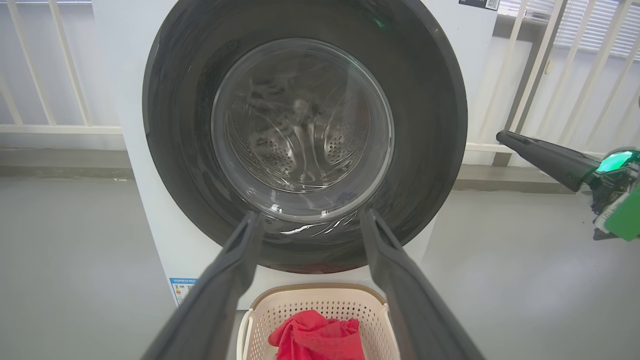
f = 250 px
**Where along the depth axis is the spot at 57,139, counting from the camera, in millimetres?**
Estimated at 1172 mm.

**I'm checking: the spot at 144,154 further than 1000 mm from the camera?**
No

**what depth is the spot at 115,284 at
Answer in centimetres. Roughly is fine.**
That's 61 cm.

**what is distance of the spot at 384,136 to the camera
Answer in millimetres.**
The camera is 454 mm from the spot at 384,136.

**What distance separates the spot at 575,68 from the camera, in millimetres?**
About 1139 mm.

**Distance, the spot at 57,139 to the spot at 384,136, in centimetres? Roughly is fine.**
I'd say 166 cm.

